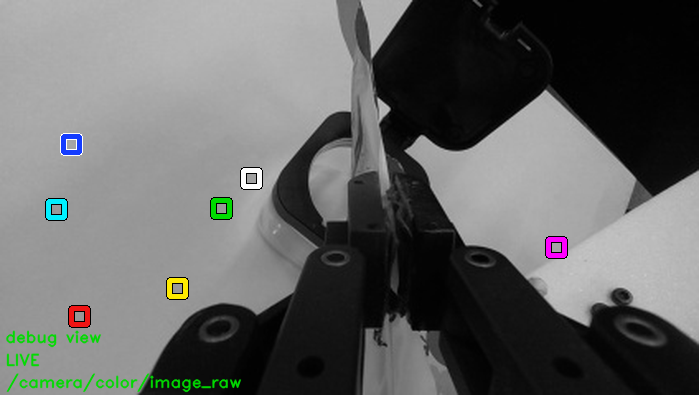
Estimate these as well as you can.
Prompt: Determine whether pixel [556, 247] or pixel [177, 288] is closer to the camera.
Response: Pixel [177, 288]

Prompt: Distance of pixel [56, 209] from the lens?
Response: 20.8 cm

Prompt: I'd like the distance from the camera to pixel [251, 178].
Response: 25.6 cm

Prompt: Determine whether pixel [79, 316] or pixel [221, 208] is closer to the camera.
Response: Pixel [79, 316]

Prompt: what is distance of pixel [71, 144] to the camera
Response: 22.2 cm

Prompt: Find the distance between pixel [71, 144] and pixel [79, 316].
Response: 10.6 cm

